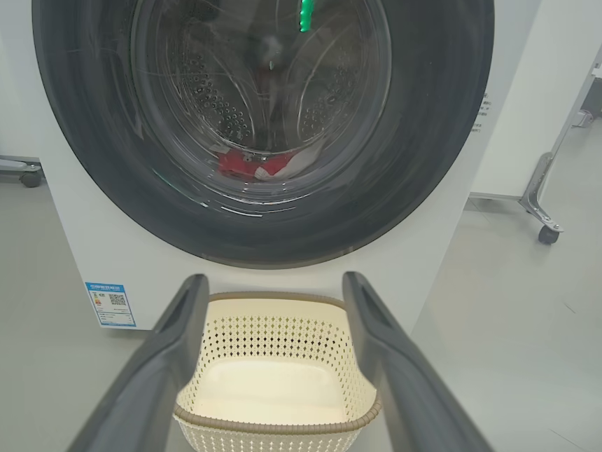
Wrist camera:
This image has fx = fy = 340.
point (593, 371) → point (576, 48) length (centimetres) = 82
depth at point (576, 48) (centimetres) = 95
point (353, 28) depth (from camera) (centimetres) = 38
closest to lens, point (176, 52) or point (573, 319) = point (176, 52)
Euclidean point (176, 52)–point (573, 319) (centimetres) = 94
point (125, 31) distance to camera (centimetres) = 35
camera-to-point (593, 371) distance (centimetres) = 67
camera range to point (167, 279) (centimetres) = 54
